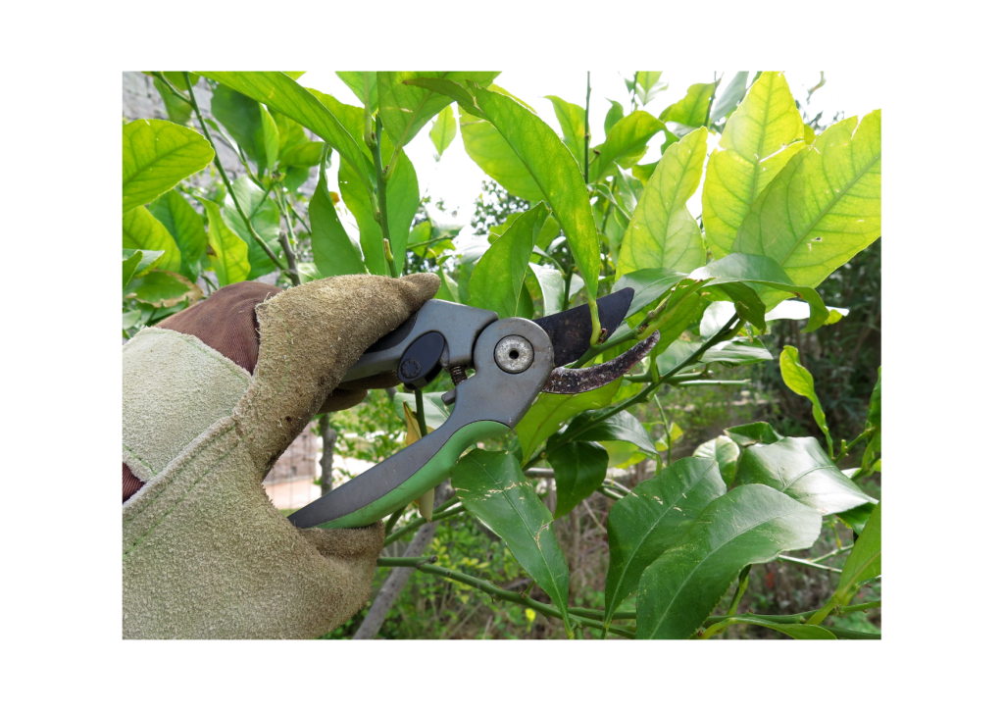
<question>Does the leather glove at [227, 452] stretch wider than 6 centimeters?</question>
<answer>Yes.</answer>
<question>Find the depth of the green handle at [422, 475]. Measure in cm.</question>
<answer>34.8 centimeters.</answer>
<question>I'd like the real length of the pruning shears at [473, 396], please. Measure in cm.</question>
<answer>21.2 centimeters.</answer>
